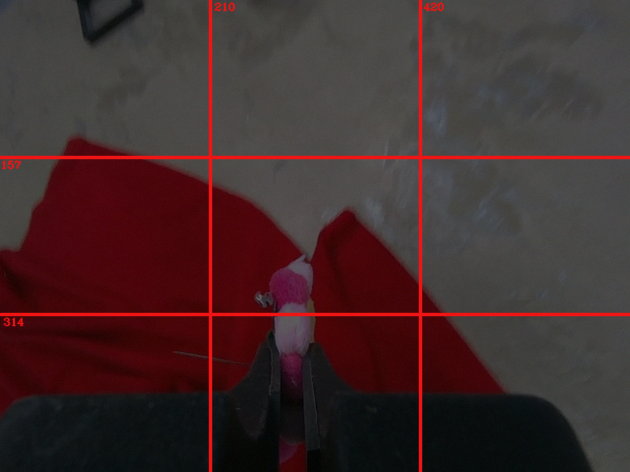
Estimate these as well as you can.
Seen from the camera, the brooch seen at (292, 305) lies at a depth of 13.3 cm.
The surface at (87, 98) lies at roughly 40.3 cm from the camera.
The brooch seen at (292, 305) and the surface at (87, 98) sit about 37.7 cm from each other.
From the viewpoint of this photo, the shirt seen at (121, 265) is 31.7 cm away.
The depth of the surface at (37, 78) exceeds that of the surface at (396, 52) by 14.1 cm.
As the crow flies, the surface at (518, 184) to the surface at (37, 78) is 47.7 cm.
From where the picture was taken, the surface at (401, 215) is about 26.3 cm away.
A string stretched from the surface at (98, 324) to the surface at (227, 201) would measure 12.6 cm.
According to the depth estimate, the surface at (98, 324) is 29.3 cm from the camera.
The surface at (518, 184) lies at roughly 24.6 cm from the camera.
